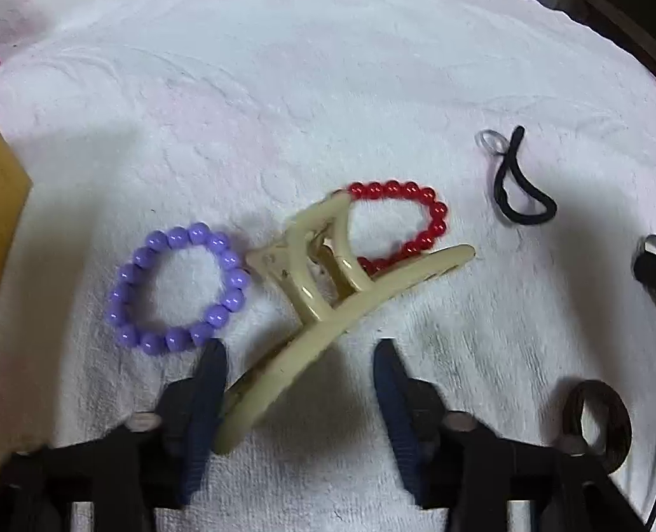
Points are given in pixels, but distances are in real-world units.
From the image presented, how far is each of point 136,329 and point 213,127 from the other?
11.6cm

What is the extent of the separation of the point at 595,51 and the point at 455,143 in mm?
439

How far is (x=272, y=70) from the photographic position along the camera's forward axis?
0.227m

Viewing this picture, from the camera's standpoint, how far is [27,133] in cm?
17.7

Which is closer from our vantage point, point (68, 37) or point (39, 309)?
point (39, 309)

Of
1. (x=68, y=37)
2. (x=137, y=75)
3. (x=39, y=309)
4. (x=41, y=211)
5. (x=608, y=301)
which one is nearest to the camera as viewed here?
(x=39, y=309)

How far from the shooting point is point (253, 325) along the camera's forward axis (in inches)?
5.77

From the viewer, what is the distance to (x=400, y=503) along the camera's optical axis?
0.389 feet

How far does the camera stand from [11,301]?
0.128m

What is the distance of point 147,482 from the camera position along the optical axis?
64 millimetres

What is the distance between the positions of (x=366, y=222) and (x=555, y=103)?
0.218 m

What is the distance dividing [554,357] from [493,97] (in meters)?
0.187

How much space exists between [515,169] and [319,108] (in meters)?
0.120

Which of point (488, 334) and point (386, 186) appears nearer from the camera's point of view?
point (488, 334)

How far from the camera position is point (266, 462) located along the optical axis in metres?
0.120

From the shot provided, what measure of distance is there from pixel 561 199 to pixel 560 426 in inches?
5.26

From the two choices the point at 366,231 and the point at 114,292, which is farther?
the point at 366,231

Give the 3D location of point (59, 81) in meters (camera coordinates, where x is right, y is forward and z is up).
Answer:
(-0.184, 0.200, 0.127)

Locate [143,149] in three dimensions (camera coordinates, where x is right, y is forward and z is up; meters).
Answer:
(-0.095, 0.179, 0.060)

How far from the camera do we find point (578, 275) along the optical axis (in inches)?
7.11

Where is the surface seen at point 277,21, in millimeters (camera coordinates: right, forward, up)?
(-38, 272, 200)

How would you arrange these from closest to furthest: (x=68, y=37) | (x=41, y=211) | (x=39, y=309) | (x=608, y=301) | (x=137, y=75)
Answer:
(x=39, y=309), (x=41, y=211), (x=608, y=301), (x=137, y=75), (x=68, y=37)

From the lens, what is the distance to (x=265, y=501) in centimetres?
11.3
